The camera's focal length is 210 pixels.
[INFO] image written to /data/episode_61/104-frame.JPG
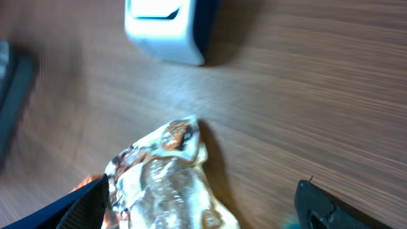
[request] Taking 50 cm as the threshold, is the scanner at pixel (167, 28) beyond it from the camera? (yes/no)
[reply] no
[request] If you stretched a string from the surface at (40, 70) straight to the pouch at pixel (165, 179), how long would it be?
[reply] 39.9 cm
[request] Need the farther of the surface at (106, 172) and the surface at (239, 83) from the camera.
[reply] the surface at (106, 172)
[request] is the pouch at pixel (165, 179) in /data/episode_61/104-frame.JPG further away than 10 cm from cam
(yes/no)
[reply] yes
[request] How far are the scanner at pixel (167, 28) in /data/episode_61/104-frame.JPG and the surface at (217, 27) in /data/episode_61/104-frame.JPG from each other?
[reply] 7.3 cm
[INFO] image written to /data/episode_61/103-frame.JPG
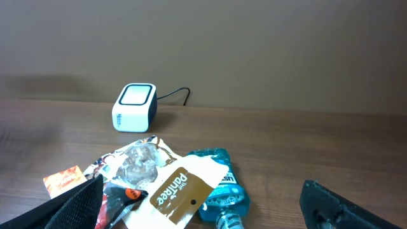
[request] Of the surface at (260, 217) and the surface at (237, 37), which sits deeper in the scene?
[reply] the surface at (237, 37)
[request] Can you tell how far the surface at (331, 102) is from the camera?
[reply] 58.1 cm
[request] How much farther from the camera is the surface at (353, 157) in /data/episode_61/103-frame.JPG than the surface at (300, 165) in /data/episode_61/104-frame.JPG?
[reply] 22.3 cm
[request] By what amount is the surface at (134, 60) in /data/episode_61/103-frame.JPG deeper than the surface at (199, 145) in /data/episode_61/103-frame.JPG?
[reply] 14.9 cm
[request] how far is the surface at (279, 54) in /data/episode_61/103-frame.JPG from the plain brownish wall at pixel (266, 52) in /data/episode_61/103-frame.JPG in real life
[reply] 3.3 cm
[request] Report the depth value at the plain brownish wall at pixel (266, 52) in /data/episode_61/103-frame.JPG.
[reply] 54.2 cm
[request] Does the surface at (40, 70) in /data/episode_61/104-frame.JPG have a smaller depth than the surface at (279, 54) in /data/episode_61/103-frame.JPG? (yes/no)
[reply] yes
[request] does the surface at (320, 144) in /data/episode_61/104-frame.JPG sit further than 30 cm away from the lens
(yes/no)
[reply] no
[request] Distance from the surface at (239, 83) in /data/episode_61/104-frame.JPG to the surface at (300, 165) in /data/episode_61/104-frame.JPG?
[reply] 10.1 cm
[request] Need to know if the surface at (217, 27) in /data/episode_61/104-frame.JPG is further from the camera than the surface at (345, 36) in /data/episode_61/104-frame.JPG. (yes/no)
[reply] yes
